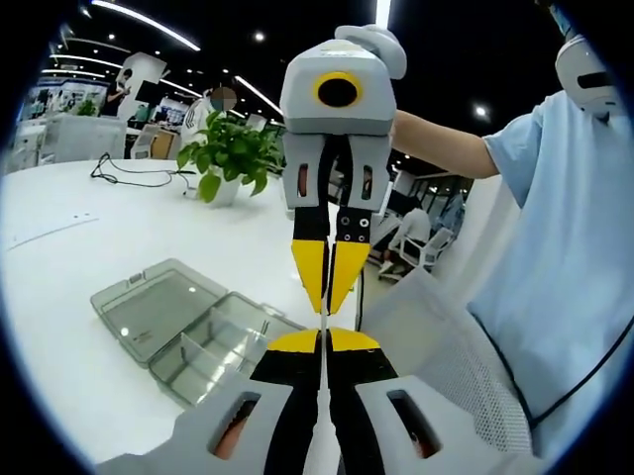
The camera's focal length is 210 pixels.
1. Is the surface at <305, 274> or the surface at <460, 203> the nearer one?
The surface at <305, 274>.
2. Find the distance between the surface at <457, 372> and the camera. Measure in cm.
16.7 centimeters.
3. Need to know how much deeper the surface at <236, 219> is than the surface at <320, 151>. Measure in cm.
45.1 centimeters.
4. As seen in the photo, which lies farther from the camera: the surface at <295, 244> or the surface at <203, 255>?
The surface at <203, 255>.
